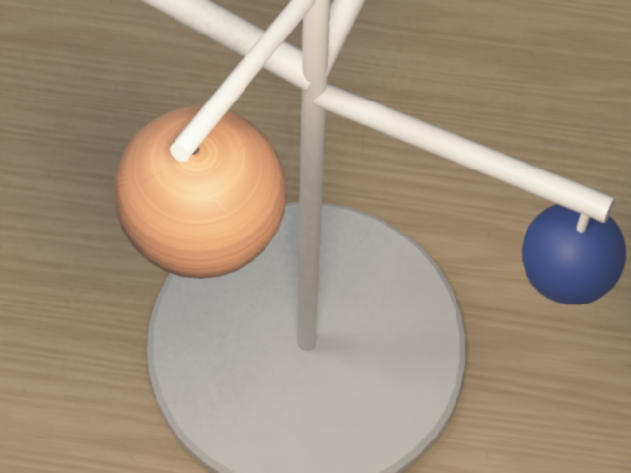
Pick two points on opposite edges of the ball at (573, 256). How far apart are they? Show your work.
Actual size ≈ 3.9 cm
Endpoints: (521, 245), (623, 267)
Size in the image = √((623 − 521)² + (267 − 245)²) = 104 px
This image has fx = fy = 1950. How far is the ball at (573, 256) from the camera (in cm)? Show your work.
Distance from the camera = focal length × actual size ÷ size in the image = 1950 × 3.9 ÷ 104 = 73.1 cm
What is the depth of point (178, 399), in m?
0.947
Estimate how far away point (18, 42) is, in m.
1.048
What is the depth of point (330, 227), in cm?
98.8
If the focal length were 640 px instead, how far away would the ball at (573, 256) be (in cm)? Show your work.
Distance from the camera = focal length × actual size ÷ size in the image = 640 × 3.9 ÷ 104 = 24.0 cm
